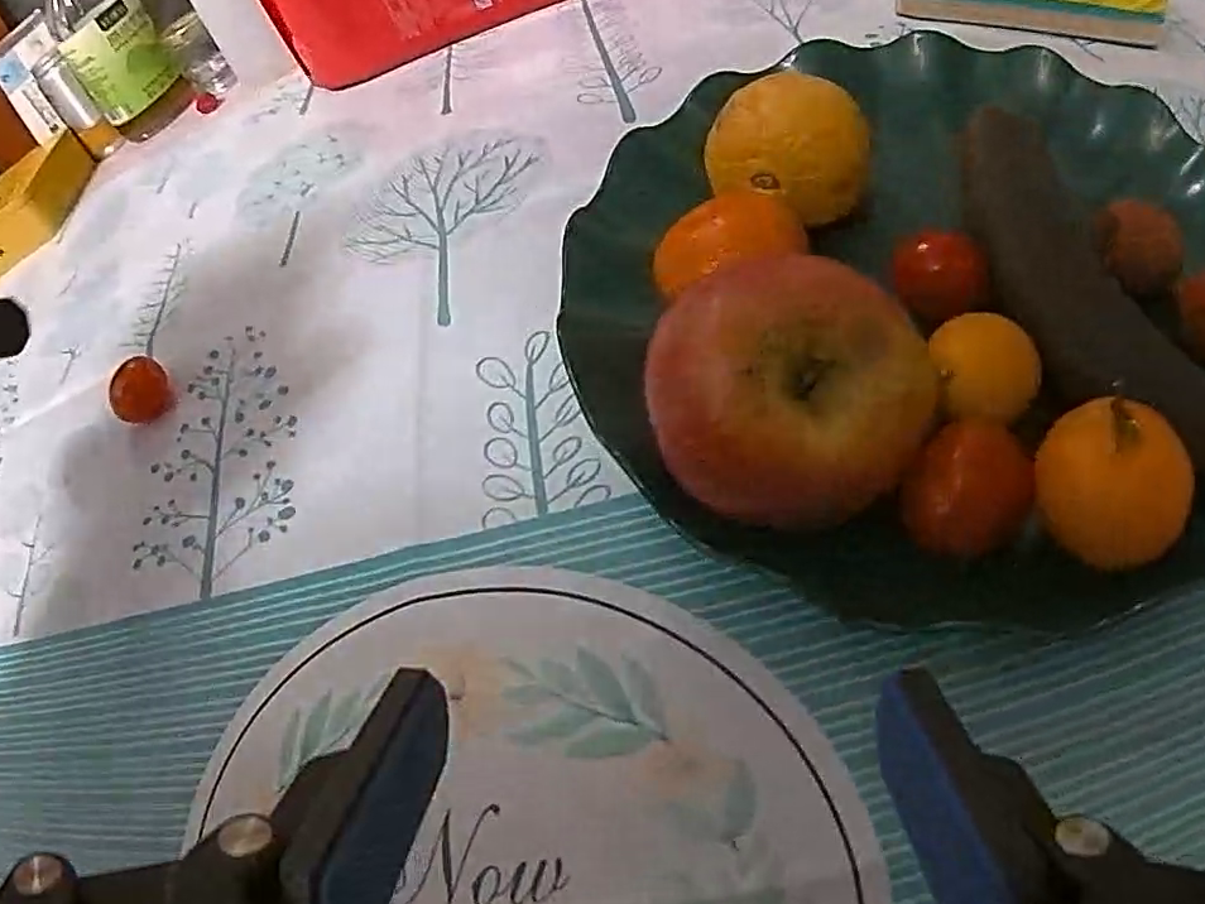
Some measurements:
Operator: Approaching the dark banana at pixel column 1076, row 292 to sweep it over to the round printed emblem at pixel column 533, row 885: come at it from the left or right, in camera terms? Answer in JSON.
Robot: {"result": "right"}
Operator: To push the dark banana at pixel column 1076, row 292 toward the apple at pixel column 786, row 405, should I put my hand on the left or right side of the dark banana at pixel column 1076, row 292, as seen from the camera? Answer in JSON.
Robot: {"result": "right"}
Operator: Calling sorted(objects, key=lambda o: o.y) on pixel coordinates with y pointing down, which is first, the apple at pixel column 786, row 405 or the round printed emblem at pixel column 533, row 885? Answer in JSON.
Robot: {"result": "the apple"}
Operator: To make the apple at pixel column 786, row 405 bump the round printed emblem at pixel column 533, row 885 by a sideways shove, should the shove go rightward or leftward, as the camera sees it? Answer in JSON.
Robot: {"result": "leftward"}
